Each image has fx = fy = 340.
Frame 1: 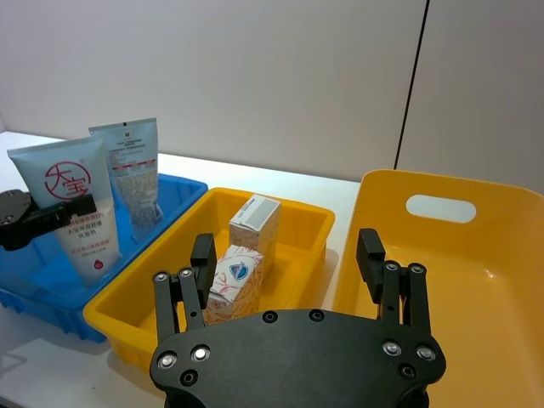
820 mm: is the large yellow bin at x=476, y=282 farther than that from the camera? no
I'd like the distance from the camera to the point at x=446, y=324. 363 mm
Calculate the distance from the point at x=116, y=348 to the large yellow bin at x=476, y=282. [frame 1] 415 mm
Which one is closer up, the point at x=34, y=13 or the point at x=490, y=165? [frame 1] the point at x=490, y=165
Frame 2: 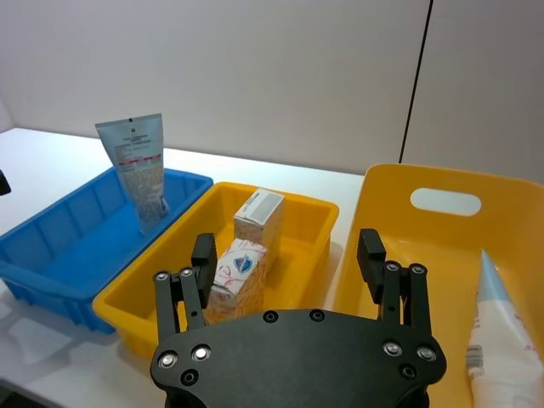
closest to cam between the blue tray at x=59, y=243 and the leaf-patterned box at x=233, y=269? the leaf-patterned box
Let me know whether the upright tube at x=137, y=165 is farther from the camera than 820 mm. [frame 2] no
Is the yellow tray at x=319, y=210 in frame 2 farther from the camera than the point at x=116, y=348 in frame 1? yes
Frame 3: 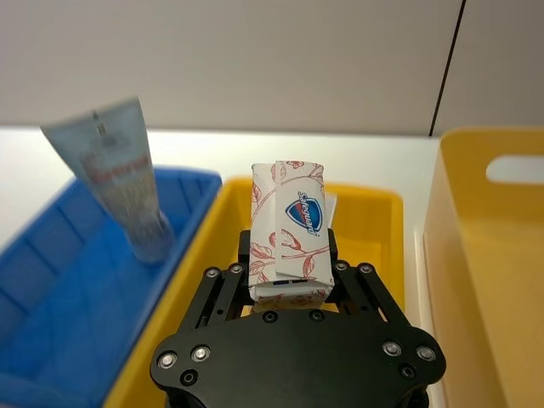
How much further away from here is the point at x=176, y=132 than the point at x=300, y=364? 471 mm
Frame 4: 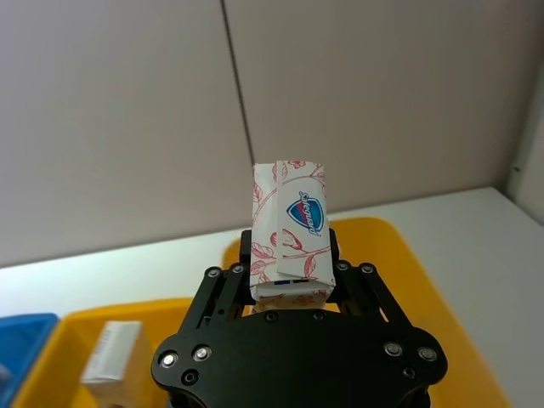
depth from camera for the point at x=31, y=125 454 mm
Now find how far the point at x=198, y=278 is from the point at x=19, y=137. 321 mm
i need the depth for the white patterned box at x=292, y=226 145 mm
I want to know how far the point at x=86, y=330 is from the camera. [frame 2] 365 mm
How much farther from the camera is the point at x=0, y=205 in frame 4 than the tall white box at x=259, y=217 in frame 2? 168 mm
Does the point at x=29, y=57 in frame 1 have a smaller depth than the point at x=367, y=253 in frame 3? no
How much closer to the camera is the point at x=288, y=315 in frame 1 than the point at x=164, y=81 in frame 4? 319 mm
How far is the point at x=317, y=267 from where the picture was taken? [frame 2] 366 mm
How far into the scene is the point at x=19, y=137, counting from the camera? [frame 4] 462 mm
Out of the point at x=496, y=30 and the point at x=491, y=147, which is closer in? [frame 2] the point at x=496, y=30
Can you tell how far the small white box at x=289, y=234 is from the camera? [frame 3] 137 mm
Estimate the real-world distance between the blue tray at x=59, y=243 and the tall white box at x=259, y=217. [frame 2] 301 mm
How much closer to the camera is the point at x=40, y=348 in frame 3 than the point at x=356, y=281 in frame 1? 78 mm
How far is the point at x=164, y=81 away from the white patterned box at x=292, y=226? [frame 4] 372 mm
